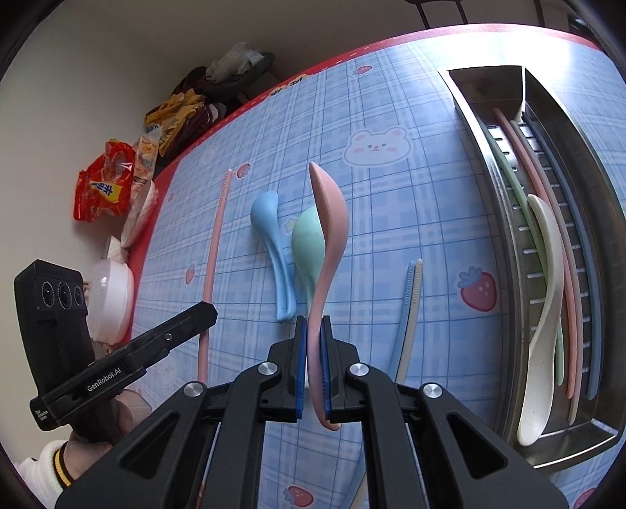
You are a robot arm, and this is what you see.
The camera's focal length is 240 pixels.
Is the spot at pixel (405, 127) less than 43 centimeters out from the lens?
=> yes
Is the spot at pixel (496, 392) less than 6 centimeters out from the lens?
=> no
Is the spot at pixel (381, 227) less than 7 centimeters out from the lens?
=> no
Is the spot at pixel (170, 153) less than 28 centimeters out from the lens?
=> no
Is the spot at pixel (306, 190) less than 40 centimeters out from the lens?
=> yes
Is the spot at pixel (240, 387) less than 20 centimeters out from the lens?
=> yes
